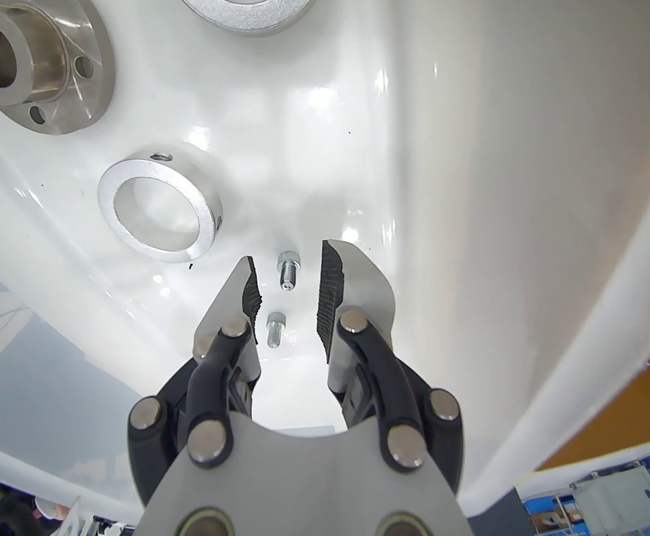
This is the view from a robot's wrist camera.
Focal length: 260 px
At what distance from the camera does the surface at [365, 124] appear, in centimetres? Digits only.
10.3
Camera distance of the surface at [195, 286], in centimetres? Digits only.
15.4
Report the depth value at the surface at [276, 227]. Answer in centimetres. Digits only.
13.1
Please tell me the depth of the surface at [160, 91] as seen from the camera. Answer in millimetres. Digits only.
91
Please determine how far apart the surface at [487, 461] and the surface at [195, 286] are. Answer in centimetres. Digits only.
16.2
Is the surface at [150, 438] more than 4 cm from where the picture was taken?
yes
